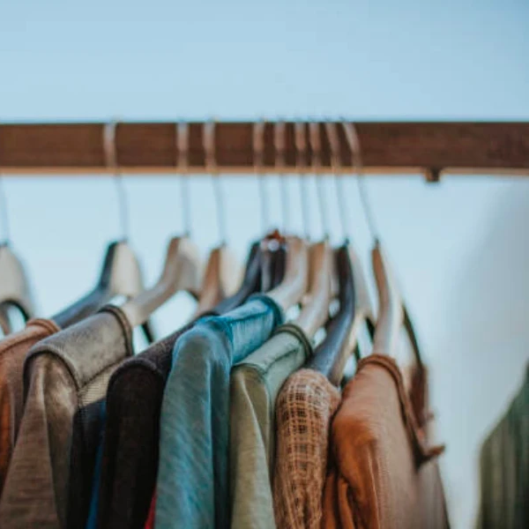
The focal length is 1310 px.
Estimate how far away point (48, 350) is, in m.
0.649
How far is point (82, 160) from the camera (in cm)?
91.0
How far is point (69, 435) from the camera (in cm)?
64.1
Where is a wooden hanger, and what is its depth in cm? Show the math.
Position in the image: (378, 264)
Edges: (352, 124), (392, 352)
Apparent size = √((392 − 352)² + (352 − 124)²) = 231 px
Actual size ≈ 15.2 cm
Depth = focal length × actual size ÷ apparent size = 1310 × 15.2 ÷ 231 = 86.2 cm
